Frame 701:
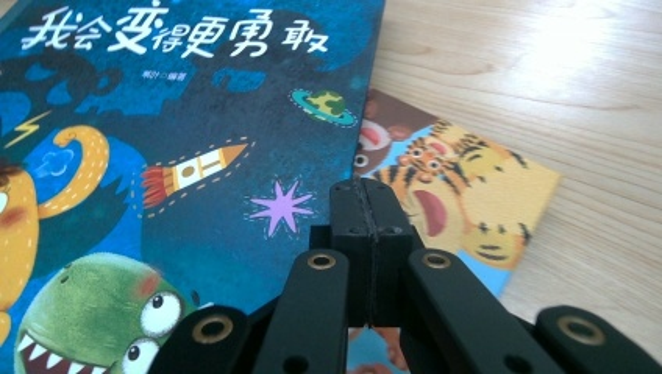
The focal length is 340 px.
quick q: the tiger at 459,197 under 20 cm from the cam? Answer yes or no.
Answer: yes
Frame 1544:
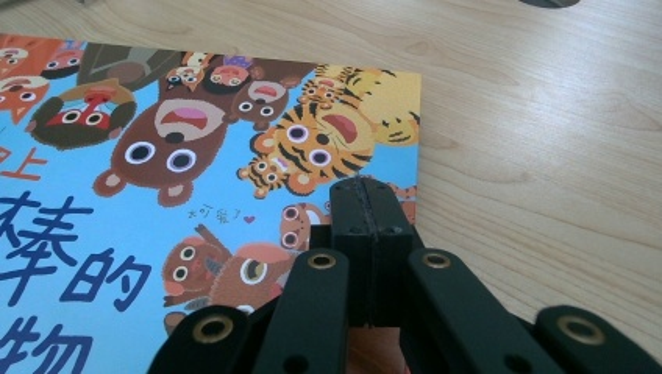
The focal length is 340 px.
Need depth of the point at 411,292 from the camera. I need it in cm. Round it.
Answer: 7 cm
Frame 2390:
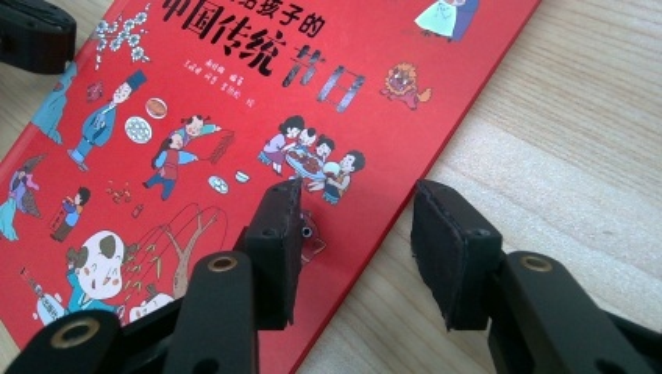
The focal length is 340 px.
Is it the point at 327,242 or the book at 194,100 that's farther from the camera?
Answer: the book at 194,100
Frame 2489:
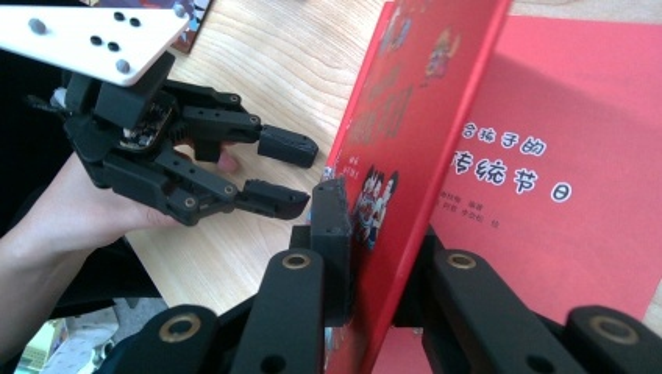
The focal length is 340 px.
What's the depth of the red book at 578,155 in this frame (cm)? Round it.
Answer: 17 cm
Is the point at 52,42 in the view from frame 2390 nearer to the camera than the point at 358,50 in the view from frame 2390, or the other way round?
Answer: the point at 358,50 in the view from frame 2390
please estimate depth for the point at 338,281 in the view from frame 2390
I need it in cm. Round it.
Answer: 11 cm
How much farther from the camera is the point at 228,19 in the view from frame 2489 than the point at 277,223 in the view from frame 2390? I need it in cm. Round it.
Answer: 24 cm
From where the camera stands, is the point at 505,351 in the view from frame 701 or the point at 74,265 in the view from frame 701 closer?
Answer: the point at 505,351 in the view from frame 701
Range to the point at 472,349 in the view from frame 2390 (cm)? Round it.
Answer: 10 cm
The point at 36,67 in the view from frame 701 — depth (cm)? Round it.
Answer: 18 cm
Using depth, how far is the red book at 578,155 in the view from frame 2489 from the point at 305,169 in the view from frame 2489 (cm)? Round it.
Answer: 16 cm
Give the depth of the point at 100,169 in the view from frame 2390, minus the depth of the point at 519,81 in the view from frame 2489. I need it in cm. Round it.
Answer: -4 cm
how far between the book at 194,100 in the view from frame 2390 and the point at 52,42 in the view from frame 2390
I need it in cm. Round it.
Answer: 8 cm
